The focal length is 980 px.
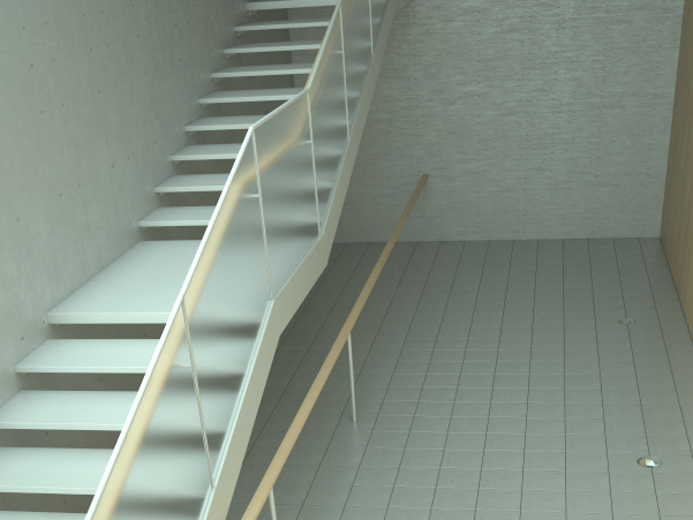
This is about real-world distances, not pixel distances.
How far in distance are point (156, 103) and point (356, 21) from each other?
192cm

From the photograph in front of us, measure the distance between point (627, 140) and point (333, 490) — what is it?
7.57 m

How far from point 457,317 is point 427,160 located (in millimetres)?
3328

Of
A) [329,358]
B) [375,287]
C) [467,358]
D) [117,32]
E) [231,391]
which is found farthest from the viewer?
[375,287]

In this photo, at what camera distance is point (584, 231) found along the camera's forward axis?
44.7ft

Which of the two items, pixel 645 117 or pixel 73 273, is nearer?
pixel 73 273

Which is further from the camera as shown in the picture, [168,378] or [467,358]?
[467,358]

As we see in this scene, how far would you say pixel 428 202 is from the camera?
45.6ft

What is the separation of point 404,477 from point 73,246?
2.90 meters

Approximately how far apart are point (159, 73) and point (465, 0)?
5.26 meters

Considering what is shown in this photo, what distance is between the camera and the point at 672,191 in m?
12.4

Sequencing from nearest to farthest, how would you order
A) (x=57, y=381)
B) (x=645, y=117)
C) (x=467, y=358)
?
1. (x=57, y=381)
2. (x=467, y=358)
3. (x=645, y=117)

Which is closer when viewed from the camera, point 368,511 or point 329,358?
point 368,511

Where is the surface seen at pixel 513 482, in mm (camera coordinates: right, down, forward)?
(1266, 1614, 7283)

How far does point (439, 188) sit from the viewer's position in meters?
13.8

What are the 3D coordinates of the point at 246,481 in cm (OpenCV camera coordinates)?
(-79, 167, 759)

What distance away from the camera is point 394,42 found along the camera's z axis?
13.5 metres

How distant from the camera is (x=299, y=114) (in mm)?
7348

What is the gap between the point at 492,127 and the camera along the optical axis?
1351 centimetres

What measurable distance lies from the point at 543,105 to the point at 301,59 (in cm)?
309

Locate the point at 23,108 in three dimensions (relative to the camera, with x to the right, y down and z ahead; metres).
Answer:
(-2.01, -0.88, 6.74)

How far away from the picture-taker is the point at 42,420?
581cm

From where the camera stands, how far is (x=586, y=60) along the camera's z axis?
13112 mm
